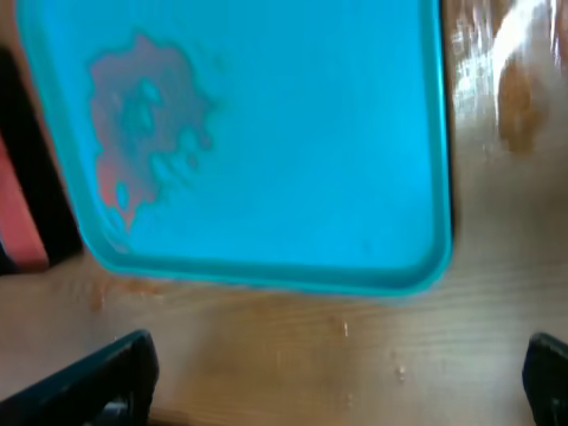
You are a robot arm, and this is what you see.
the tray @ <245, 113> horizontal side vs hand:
left
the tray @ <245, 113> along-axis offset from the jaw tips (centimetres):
25.1
